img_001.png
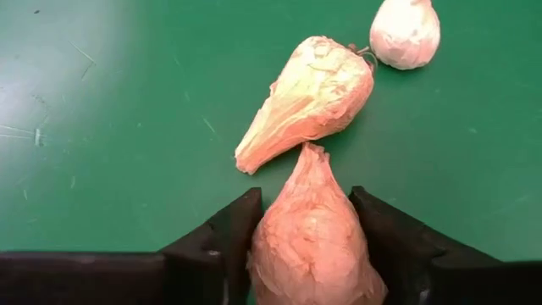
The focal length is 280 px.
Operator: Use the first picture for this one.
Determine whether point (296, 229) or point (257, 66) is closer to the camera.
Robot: Point (296, 229).
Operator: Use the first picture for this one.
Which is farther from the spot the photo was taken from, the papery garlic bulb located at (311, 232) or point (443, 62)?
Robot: Point (443, 62).
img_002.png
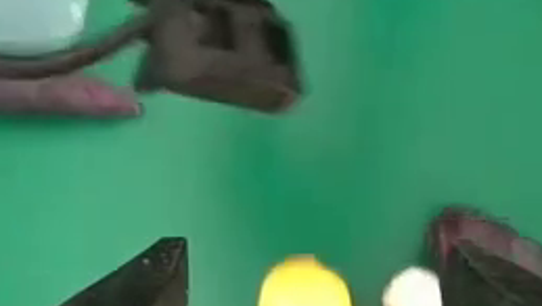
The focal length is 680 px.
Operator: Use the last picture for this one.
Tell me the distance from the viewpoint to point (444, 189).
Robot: 41 cm.
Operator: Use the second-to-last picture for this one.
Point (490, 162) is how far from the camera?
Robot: 11 cm.
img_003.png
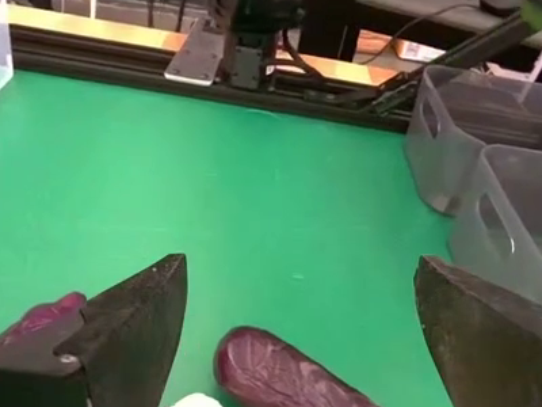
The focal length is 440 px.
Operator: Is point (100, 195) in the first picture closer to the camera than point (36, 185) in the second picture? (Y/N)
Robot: Y.
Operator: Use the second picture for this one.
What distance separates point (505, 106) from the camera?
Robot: 43 cm.
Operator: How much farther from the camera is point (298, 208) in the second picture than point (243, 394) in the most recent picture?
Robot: 20 cm.
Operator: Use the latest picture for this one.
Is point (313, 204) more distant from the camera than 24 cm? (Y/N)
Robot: Y.
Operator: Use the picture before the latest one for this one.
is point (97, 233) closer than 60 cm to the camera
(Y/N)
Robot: Y.
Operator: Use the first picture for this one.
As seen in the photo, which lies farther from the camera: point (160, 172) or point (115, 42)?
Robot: Point (115, 42).
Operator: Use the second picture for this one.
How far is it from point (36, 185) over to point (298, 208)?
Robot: 17 cm.
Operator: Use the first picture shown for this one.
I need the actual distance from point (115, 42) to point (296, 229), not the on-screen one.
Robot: 15 cm.
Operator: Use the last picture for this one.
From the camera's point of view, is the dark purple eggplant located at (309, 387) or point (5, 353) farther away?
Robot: The dark purple eggplant located at (309, 387).
